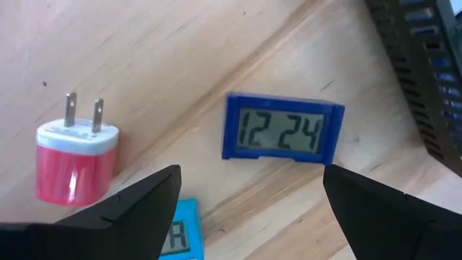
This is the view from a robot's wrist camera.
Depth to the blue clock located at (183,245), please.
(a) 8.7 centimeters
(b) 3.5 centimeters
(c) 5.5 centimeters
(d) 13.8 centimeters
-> (d) 13.8 centimeters
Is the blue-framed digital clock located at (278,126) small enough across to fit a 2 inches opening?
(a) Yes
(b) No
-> (a) Yes
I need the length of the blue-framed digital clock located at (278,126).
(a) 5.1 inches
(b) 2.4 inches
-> (b) 2.4 inches
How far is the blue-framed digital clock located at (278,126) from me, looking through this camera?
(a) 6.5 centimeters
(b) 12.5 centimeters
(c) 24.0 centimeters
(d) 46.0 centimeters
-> (b) 12.5 centimeters
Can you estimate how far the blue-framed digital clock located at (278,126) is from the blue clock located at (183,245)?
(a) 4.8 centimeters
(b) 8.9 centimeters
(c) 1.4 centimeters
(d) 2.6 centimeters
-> (b) 8.9 centimeters
